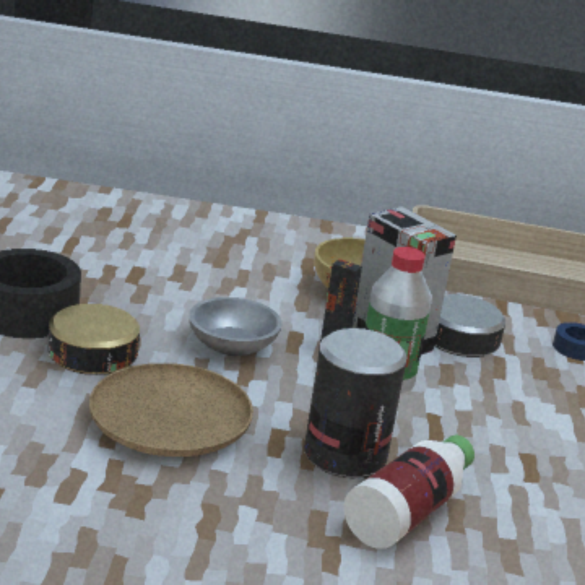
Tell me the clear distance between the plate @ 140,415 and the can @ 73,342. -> 2 centimeters
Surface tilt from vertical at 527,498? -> 90 degrees
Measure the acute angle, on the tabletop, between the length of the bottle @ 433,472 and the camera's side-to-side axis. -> 52 degrees
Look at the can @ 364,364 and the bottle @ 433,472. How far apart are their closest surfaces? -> 2 centimeters
